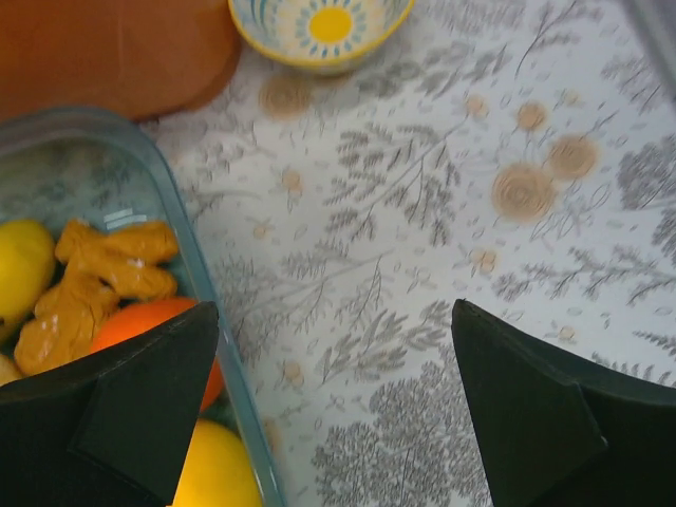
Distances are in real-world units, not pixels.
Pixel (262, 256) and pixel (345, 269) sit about 6 cm from each other.
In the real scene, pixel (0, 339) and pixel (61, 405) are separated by 27 cm, point to point.
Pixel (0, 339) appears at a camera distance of 26 cm.
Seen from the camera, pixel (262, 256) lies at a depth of 29 cm.
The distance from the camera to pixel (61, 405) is 7 cm.
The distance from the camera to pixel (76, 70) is 24 cm.
